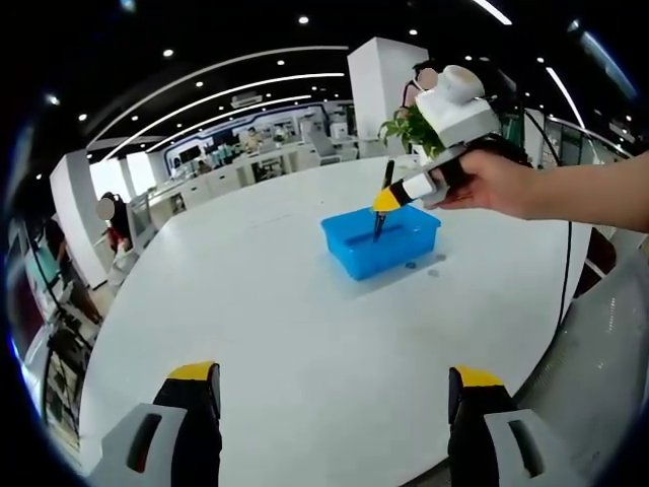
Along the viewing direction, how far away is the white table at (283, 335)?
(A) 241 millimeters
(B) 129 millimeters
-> A
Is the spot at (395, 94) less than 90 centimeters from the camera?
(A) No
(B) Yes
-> A
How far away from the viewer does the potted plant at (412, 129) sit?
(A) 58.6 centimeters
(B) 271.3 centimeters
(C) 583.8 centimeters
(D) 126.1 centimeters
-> A
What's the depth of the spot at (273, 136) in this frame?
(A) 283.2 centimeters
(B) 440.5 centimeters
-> B
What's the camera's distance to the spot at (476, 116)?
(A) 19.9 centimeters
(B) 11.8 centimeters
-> B
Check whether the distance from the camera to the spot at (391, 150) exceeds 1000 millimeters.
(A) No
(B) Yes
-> B
